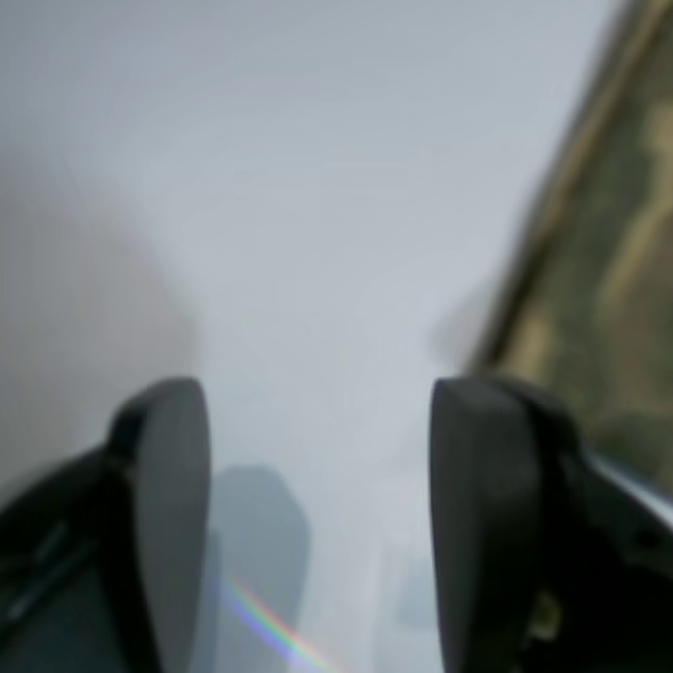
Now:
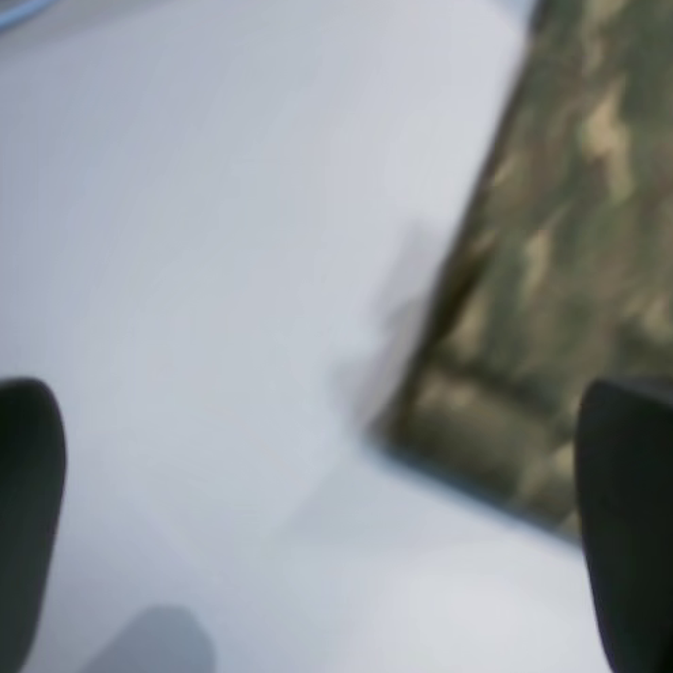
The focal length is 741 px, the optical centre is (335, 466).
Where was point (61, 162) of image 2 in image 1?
out of view
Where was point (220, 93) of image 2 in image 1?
out of view
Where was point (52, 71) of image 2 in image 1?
out of view
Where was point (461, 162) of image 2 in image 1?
out of view
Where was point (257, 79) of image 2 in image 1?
out of view
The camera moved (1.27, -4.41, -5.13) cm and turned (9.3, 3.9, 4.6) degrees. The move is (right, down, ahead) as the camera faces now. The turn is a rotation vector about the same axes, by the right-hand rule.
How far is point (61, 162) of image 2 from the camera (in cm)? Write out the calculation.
Match in image 1: out of view, so can't triangulate
Depth by eye ≈ 24.7 cm
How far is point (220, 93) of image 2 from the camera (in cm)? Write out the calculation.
Match in image 1: out of view, so can't triangulate
Depth by eye ≈ 26.9 cm
